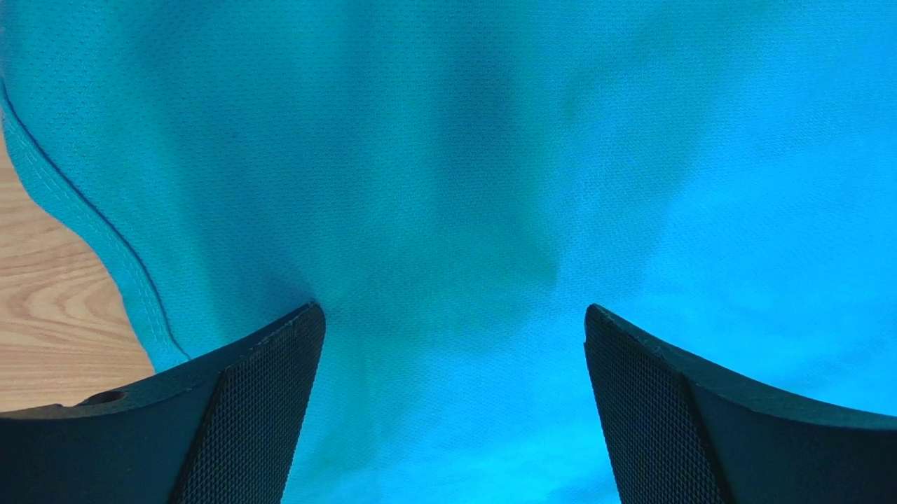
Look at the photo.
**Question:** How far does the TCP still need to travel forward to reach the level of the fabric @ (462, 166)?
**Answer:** Roughly 0.027 m.

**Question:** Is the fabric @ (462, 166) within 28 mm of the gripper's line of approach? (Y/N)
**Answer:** N

